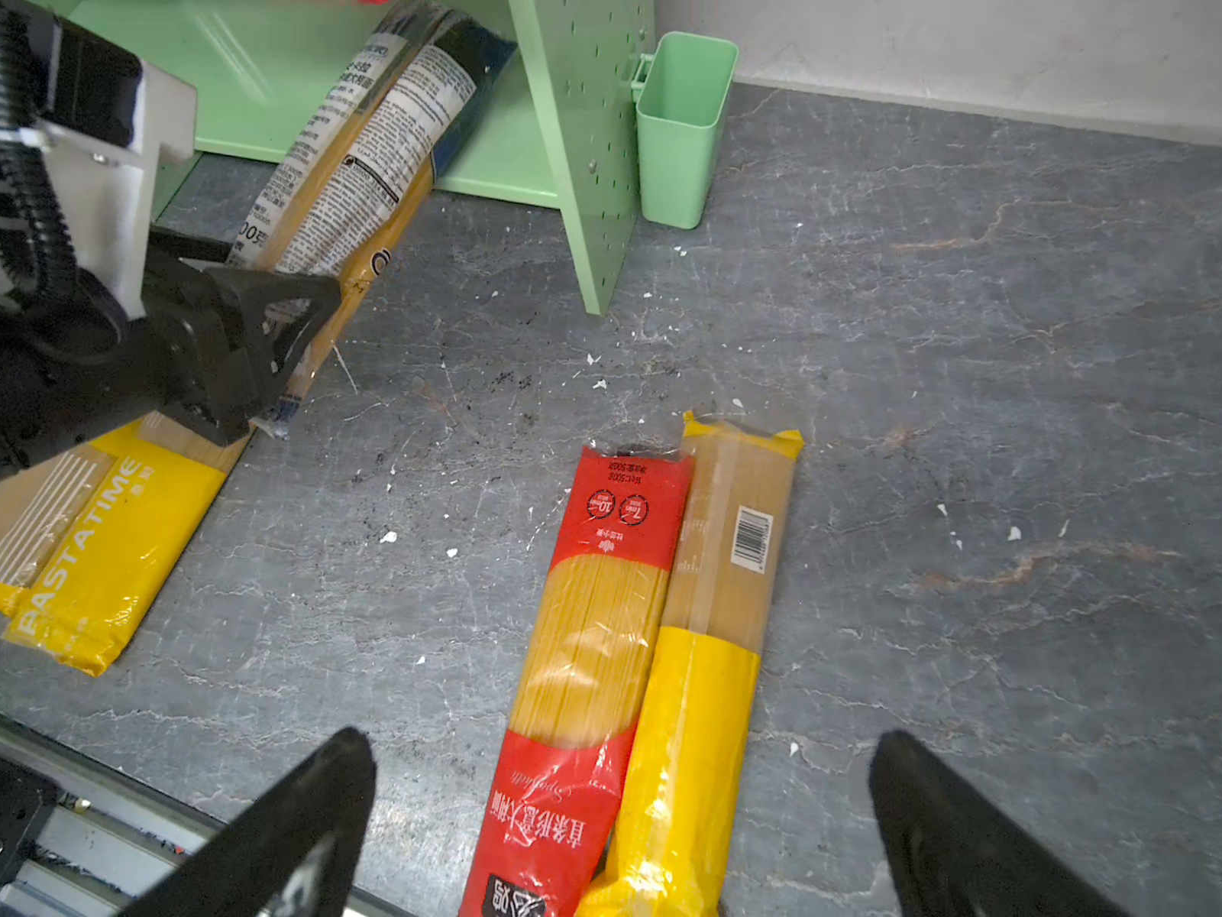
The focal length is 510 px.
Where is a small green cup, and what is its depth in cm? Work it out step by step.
Position in the image: (683, 128)
Edges: (636, 119), (718, 137)
Span in pixels = √((718 − 636)² + (137 − 119)²) = 84 px
Real span ≈ 6.2 cm
Depth = focal length × real span / span in pixels = 510 × 6.2 / 84 = 37.6 cm
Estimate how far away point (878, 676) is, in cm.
33.5
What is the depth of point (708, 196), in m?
0.452
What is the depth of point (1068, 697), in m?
0.323
